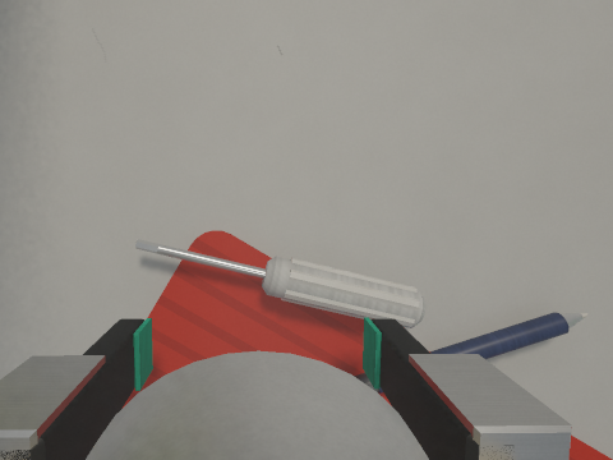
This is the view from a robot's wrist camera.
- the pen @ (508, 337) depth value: 7.8 inches.
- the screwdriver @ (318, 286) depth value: 6.8 inches.
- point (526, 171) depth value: 8.2 inches.
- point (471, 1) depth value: 7.8 inches.
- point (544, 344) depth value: 8.5 inches.
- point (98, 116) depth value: 6.9 inches.
